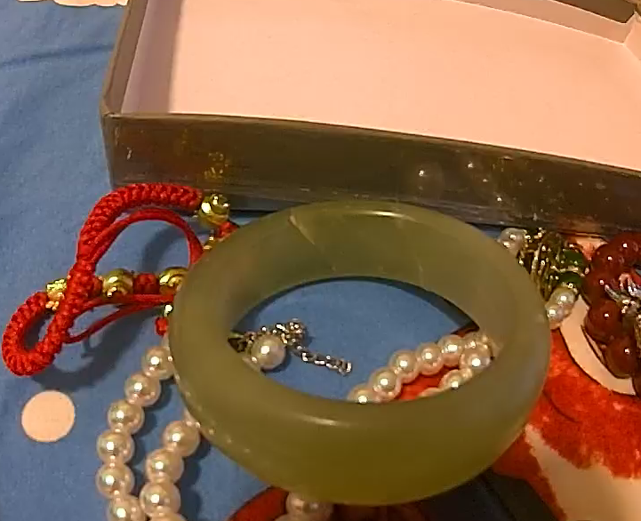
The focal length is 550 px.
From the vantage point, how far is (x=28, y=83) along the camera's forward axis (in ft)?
0.56

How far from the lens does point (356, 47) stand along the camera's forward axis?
8.58 inches

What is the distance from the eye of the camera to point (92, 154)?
0.16 m

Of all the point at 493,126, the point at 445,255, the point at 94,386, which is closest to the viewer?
the point at 94,386

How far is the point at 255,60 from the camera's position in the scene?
0.20 m

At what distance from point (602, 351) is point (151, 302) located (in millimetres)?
128

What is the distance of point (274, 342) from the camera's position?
12.4 cm

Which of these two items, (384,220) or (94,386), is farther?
(384,220)

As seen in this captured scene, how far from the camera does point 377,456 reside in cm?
8.2

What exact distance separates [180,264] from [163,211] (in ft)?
0.05

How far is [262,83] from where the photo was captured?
0.19 meters

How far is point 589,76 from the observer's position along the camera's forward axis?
0.25 m

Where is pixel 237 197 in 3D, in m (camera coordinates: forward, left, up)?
(0.150, 0.023, 0.017)

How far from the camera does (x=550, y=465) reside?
123 mm

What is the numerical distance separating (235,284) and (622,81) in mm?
260

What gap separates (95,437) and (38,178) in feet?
0.27

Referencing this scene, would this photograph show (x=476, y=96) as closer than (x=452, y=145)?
No

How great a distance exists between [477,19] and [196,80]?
0.17m

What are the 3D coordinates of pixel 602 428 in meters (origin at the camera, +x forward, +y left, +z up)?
(0.131, -0.079, -0.043)

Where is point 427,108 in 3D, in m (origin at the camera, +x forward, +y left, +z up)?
(0.198, -0.042, 0.056)

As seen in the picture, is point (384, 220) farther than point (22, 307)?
Yes

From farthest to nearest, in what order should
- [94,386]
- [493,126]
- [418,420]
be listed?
[493,126]
[94,386]
[418,420]

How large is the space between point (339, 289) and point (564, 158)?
80 mm
